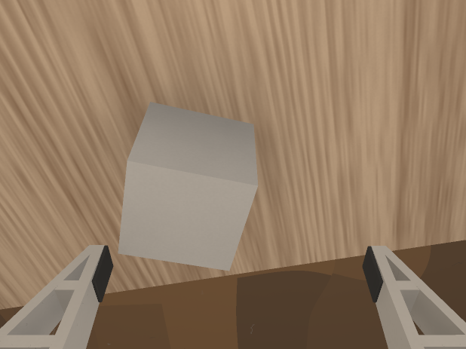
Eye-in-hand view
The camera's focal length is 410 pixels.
required lateral move for the block located at (188, 188)	left
Euclidean distance to the point at (184, 105) from fingertips (inches)	2
